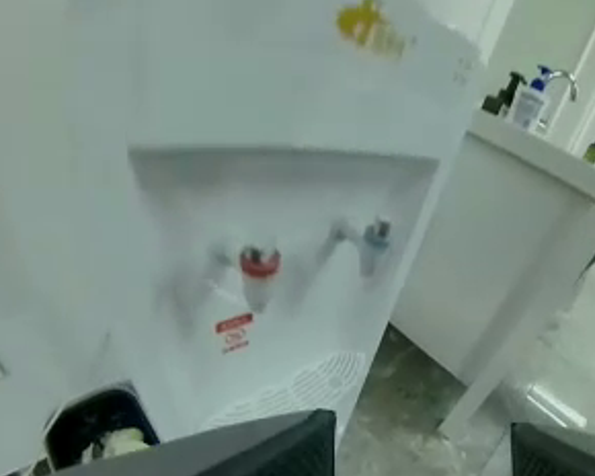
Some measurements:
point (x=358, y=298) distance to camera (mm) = 375
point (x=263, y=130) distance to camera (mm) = 175
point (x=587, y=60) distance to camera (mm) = 1344
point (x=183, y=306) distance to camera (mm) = 239
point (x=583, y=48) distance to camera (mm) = 1279
